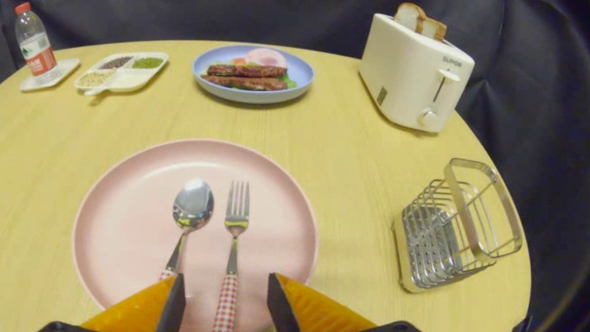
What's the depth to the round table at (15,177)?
170 mm
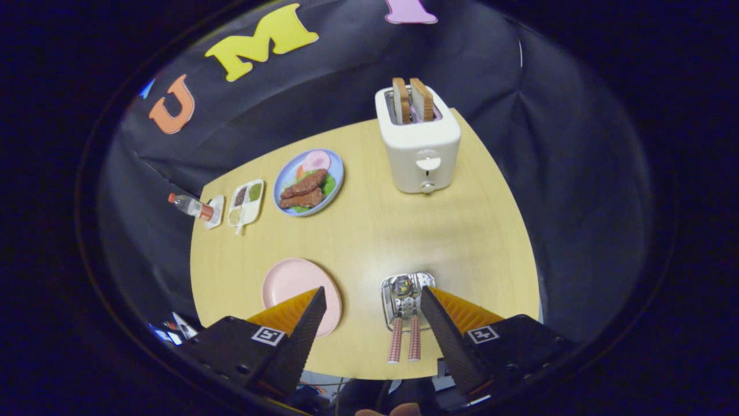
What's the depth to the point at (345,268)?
359 mm
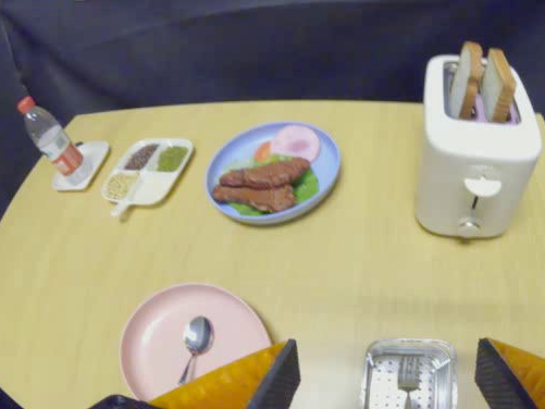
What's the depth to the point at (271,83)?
744 mm
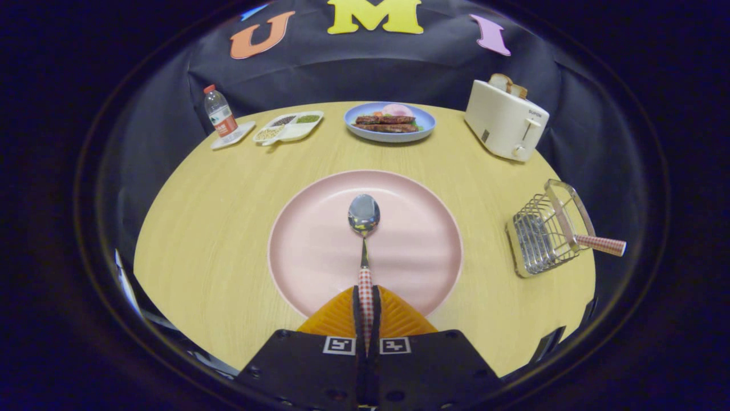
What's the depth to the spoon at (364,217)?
192 mm
